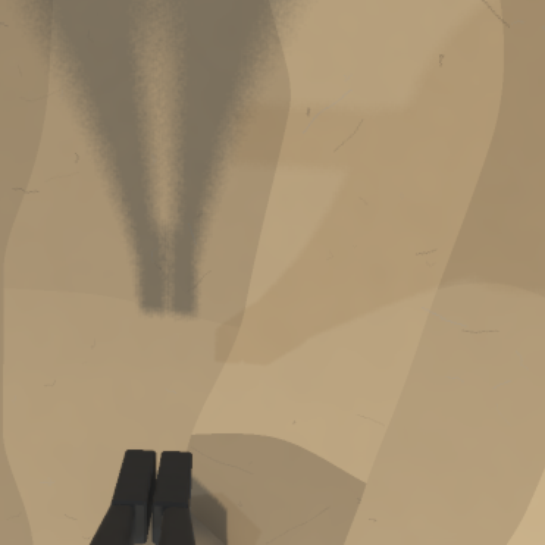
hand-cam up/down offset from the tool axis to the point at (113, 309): 2.4 cm up
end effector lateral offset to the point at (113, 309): 1.5 cm to the left
